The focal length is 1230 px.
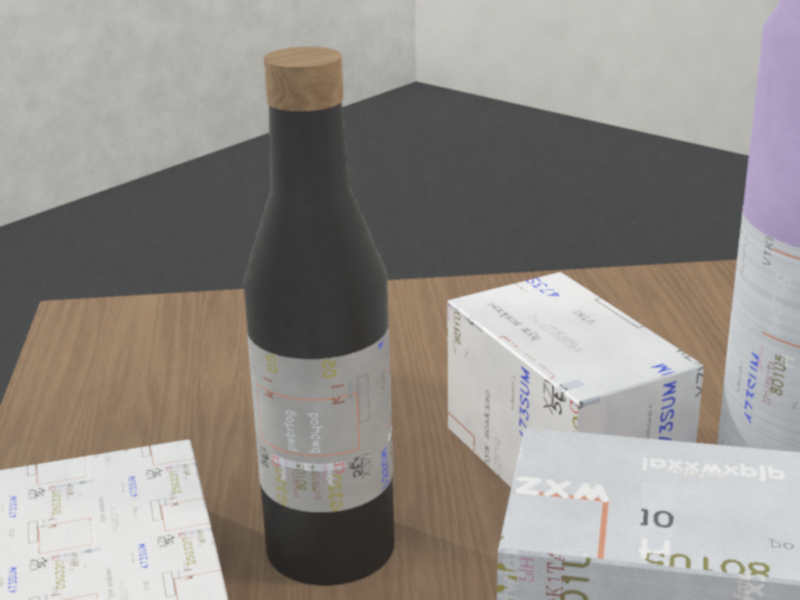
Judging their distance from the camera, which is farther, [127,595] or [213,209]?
[213,209]

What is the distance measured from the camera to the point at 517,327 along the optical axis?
598 millimetres

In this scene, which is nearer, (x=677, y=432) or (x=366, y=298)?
(x=366, y=298)

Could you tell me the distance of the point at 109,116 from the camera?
3035 millimetres

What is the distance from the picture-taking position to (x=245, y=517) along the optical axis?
0.59m

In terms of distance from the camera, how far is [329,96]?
467 mm

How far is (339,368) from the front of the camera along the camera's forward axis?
49.9cm

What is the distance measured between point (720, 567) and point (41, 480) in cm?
35.4

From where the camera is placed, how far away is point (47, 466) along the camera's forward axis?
1.857 feet

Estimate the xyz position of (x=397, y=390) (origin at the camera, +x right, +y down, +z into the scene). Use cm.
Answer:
(-0.1, 5.1, 69.8)

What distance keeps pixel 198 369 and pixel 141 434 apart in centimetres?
7.3

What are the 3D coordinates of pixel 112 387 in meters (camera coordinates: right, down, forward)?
(-0.166, 0.050, 0.708)

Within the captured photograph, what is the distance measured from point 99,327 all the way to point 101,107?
7.706 feet

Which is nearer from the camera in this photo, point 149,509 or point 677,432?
point 149,509

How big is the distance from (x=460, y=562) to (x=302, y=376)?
126 mm

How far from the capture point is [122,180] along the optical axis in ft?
10.24

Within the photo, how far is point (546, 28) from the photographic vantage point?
3.50 metres

